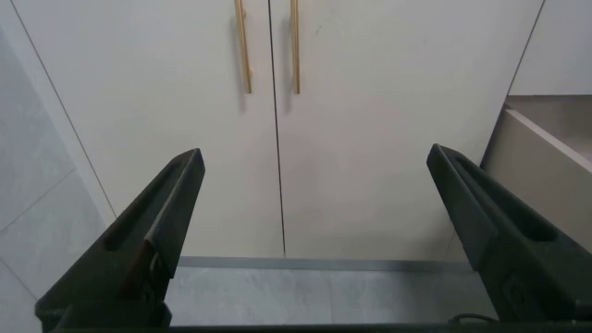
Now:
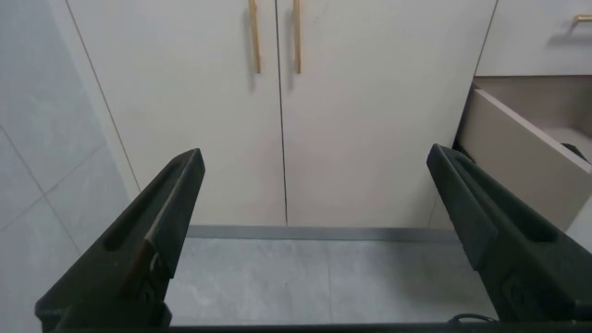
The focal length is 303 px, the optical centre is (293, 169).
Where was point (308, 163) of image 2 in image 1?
[309, 192]
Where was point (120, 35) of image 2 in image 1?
[83, 47]
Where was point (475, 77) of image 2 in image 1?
[509, 96]
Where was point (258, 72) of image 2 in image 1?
[249, 92]
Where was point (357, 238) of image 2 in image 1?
[363, 268]
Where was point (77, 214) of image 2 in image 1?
[36, 257]
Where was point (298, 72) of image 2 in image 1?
[296, 92]
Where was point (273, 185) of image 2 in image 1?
[268, 215]
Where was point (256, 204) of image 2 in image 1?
[250, 235]
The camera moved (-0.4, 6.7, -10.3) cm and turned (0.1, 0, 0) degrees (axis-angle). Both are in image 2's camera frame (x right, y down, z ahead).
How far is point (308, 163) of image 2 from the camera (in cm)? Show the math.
Match in image 1: (309, 192)
Lens distortion: small
Corrected for the turn = (309, 192) rotated by (-0.1, 0, 0) degrees = (309, 193)
Parallax in y = 193 − 163 = 30 px
Pixels from centre = 193 − 169 = 24 px
Depth = (focal length × move down − pixels from centre × move ahead) ÷ parallax = (303 × 6.7 − 24 × (-10.3)) ÷ 30 = (2030.1 − (-247.2)) ÷ 30 = 2277.3 ÷ 30 = 75.9 cm
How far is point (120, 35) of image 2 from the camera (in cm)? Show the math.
Match in image 1: (83, 47)
Lens distortion: small
Corrected for the turn = (83, 47) rotated by (-0.1, 0, 0) degrees = (83, 48)
Parallax in x = 83 − 120 = -37 px
Pixels from centre = 83 − 293 = -210 px
Depth = (focal length × move right − pixels from centre × move ahead) ÷ parallax = (303 × (-0.4) − (-210) × (-10.3)) ÷ (-37) = (-121.2 − 2163) ÷ (-37) = -2284.2 ÷ (-37) = 61.7 cm
